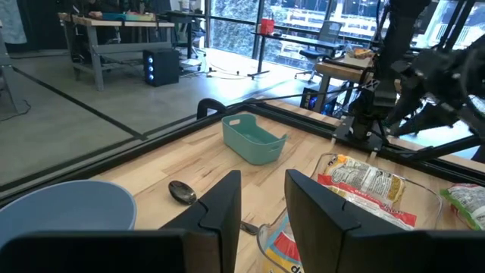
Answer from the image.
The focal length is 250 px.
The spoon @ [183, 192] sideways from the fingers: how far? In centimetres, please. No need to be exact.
left by 11 cm
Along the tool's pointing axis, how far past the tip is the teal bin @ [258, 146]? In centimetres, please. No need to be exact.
38 cm
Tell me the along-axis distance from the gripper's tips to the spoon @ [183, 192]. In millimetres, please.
259 mm
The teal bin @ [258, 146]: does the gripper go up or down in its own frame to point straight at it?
down
